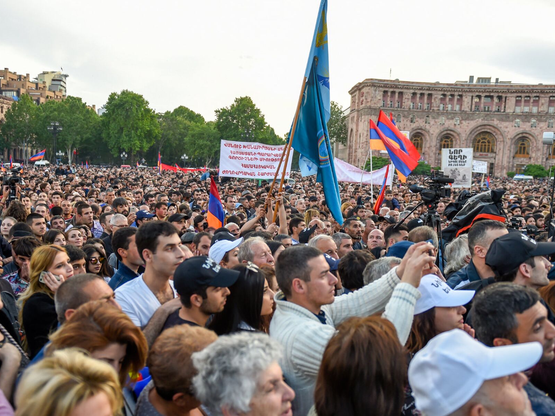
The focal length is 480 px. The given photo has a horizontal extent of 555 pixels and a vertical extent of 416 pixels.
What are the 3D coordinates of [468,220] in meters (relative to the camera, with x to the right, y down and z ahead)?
(2.42, 0.16, 6.07)

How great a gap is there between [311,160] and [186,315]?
404 cm

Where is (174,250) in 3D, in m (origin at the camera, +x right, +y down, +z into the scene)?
(-0.84, 0.35, 3.92)

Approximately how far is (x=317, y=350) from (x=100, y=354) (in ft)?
3.55

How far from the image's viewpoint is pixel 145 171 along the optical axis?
44.1 metres

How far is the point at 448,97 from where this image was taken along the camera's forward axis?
7003 cm

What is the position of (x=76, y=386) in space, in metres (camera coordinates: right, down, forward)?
(-0.72, 0.64, 1.70)

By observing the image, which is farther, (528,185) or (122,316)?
(528,185)

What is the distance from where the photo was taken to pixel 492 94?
229 ft

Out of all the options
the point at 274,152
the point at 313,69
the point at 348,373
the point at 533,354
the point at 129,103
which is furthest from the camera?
the point at 129,103

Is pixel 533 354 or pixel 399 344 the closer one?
pixel 533 354

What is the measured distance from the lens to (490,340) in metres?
2.58

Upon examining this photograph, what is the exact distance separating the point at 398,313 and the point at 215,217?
647 cm

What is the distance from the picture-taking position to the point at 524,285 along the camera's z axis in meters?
2.87

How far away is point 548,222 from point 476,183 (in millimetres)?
37367

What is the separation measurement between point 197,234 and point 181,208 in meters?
4.35

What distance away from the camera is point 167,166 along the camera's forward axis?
46019mm

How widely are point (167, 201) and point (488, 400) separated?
38.8 ft

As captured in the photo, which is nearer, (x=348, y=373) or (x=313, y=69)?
(x=348, y=373)

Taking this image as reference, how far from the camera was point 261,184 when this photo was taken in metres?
24.7

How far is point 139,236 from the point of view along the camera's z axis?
3.97m

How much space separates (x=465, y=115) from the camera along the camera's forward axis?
69.5 meters

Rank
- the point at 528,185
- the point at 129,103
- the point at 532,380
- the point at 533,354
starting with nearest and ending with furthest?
the point at 533,354 → the point at 532,380 → the point at 528,185 → the point at 129,103
